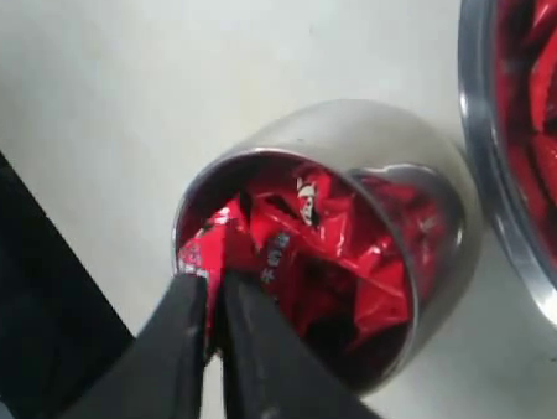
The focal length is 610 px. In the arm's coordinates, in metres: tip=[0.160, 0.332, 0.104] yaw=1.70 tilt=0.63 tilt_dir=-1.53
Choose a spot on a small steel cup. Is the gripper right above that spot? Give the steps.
Small steel cup: pixel (375, 146)
Going straight down, the gripper lands at: (313, 241)
Offset right in the picture ≈ 0.006 m
Offset up in the picture ≈ 0.021 m
Picture right, in the arm's axes = (cos(yaw), sin(yaw)) = (cos(1.70), sin(1.70)) = (-0.129, 0.992)
Picture up, in the arm's axes = (-sin(yaw), cos(yaw)) = (-0.992, -0.129)
Move = offset right × picture right + offset up × picture up = 0.006 × (-0.129, 0.992) + 0.021 × (-0.992, -0.129) = (-0.022, 0.003) m
Goal = tip + move = (0.160, 0.332) + (-0.022, 0.003) = (0.138, 0.335) m
Distance to move = √((-0.022)² + 0.003²) = 0.022 m
Lined up (within 0.02 m)? 0.022 ≥ 0.02, so no
